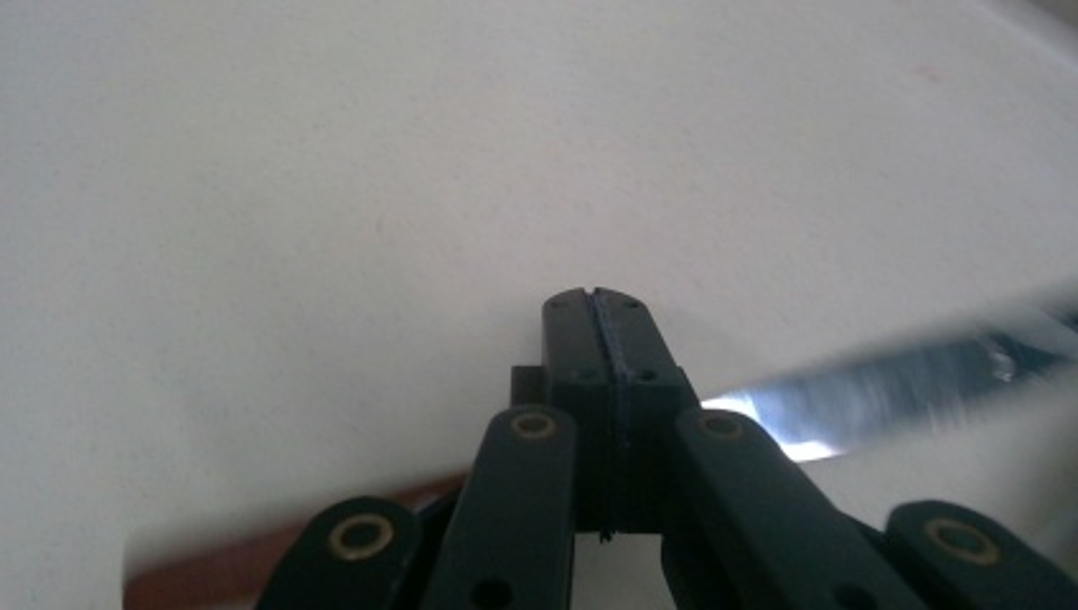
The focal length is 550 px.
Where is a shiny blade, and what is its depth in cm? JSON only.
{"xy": [891, 374], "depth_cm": 10.6}
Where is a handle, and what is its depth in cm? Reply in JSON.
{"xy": [230, 573], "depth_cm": 10.6}
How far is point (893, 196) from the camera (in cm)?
11.5
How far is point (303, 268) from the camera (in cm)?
12.9
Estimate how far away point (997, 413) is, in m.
0.102
